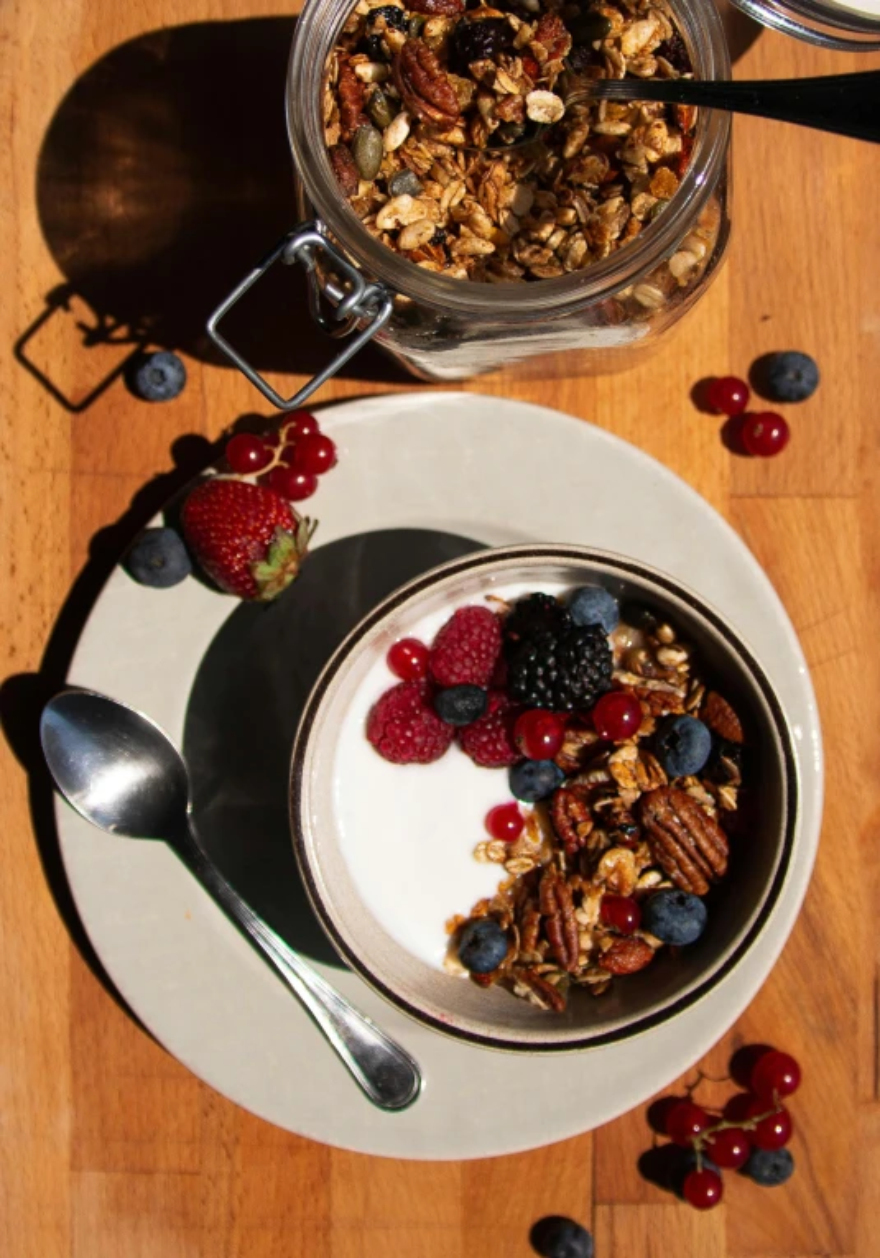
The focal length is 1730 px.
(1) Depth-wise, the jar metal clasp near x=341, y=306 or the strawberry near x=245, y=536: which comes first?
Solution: jar metal clasp
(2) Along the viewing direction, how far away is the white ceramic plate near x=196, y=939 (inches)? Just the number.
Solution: 18.3
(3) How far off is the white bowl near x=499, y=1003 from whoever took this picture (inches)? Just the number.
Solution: 17.1
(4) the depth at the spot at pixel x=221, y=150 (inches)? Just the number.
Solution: 19.1
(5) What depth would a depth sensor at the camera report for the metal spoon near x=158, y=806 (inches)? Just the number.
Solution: 18.3
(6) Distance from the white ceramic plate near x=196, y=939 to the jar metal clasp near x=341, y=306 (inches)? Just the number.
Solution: 7.0
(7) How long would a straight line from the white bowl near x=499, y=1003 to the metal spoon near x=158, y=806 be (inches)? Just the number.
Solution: 4.2
